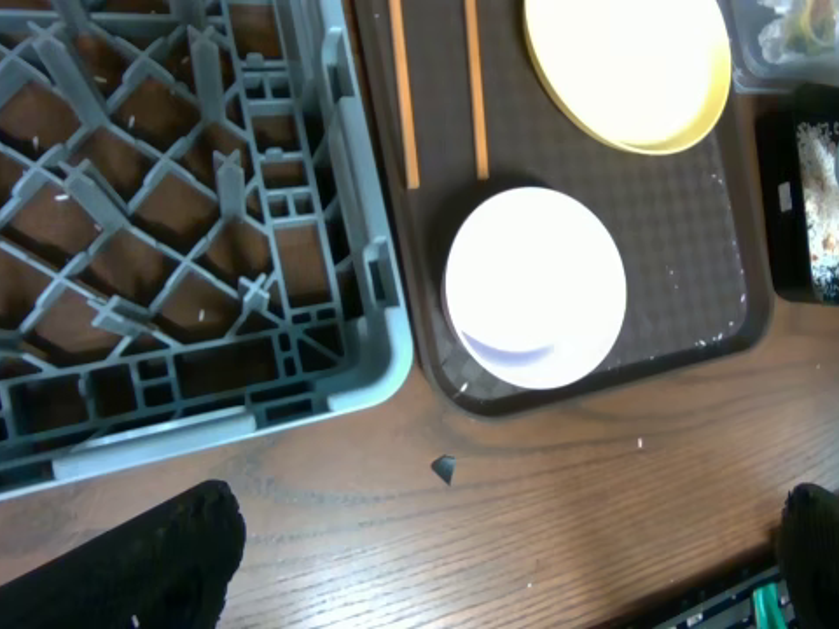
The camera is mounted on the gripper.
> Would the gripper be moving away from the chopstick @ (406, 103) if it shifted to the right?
yes
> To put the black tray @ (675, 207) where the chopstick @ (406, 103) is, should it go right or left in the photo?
left
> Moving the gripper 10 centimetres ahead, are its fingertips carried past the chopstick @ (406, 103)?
no
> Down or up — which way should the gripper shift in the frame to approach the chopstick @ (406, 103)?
up
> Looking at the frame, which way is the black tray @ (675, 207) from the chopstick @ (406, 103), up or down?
down
